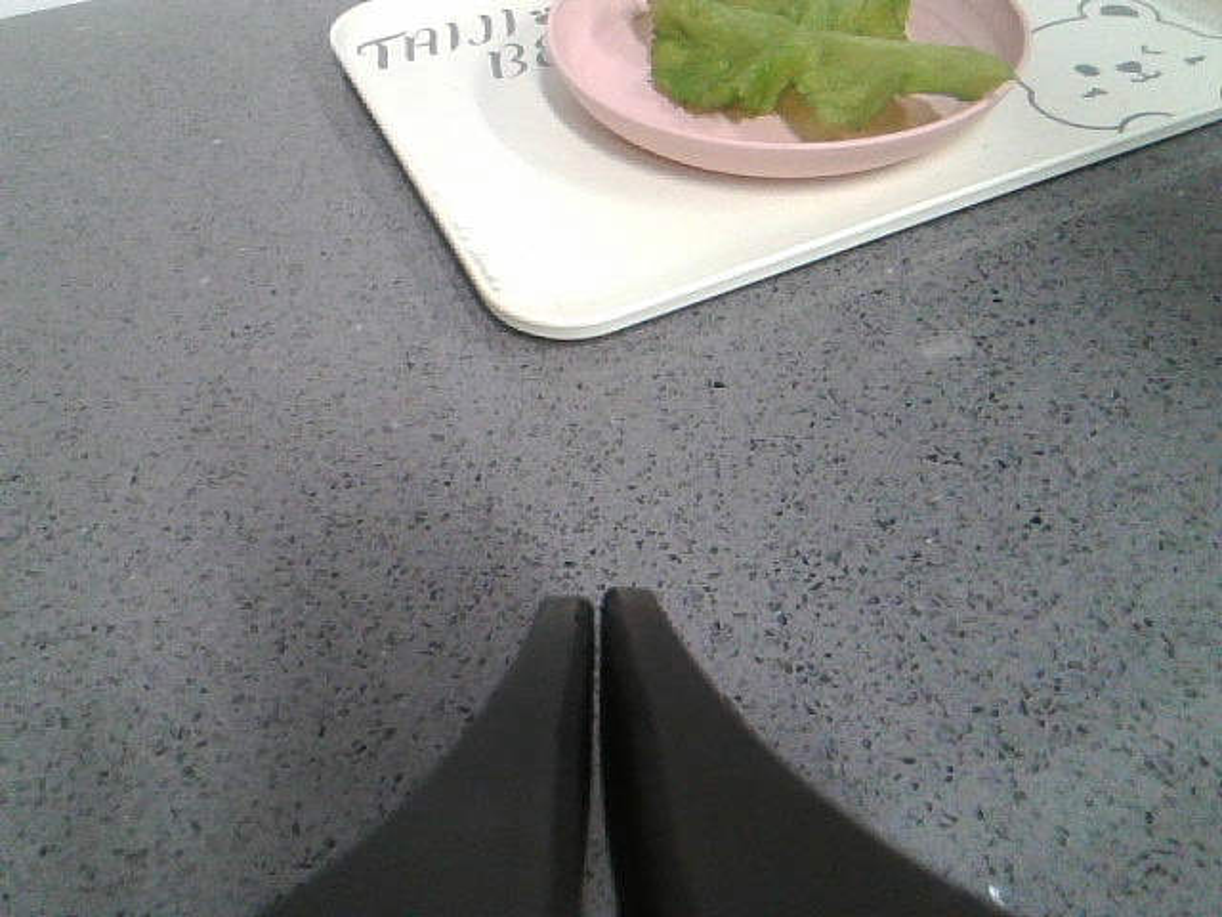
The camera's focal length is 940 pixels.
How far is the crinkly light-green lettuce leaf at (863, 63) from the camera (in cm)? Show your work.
Actual span: about 14.3 cm
Endpoints: (652, 63), (1005, 63)
Span in the image = 1005 - 652 = 353 px
Depth = focal length * actual span / span in the image = 940 * 14.3 / 353 = 38.1 cm
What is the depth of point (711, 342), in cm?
30.4
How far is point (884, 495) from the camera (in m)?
0.259
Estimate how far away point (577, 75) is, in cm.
39.8
